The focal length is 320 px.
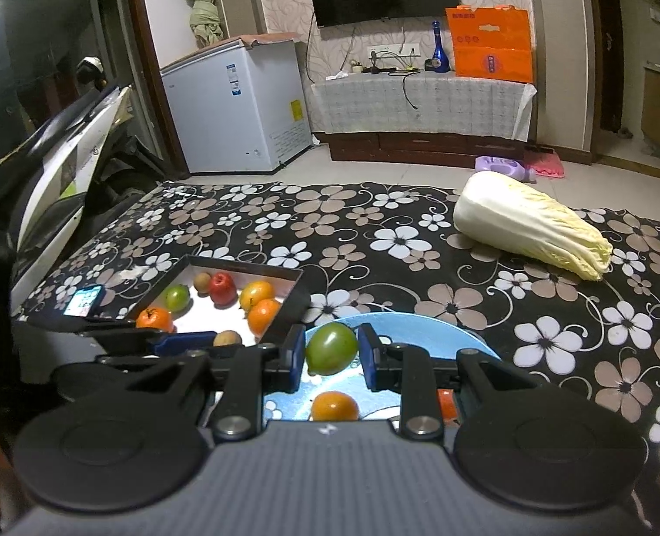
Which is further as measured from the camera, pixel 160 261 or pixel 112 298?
pixel 160 261

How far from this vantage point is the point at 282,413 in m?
0.233

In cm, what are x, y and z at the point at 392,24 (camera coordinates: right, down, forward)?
(39.2, -151.3, 156.7)

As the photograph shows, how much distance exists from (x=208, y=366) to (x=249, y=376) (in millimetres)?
15

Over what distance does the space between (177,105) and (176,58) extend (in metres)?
0.433

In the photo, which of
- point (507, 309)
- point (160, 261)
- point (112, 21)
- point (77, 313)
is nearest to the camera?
point (507, 309)

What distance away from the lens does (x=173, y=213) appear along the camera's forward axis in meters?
0.606

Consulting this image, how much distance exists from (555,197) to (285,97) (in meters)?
1.701

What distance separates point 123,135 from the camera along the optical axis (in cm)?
109.6

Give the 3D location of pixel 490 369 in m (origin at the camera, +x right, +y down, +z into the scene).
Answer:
(0.044, 0.028, 0.079)

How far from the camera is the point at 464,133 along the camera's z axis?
4.877 ft

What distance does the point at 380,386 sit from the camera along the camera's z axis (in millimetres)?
99

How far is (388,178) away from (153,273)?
4.661 ft

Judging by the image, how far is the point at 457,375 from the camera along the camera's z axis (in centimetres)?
8.5

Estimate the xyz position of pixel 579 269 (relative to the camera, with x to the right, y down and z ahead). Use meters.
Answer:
(0.271, 0.005, 0.274)

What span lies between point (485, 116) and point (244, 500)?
1746mm

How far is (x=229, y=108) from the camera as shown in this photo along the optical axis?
1737 millimetres

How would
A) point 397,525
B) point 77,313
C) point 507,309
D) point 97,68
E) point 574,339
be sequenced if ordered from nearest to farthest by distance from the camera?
1. point 397,525
2. point 574,339
3. point 507,309
4. point 77,313
5. point 97,68

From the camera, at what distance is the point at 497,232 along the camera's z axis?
12.91 inches

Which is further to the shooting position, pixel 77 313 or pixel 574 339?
pixel 77 313

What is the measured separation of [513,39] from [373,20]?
0.949 meters

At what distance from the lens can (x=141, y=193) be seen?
130.0 cm

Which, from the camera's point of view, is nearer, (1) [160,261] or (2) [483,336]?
(2) [483,336]
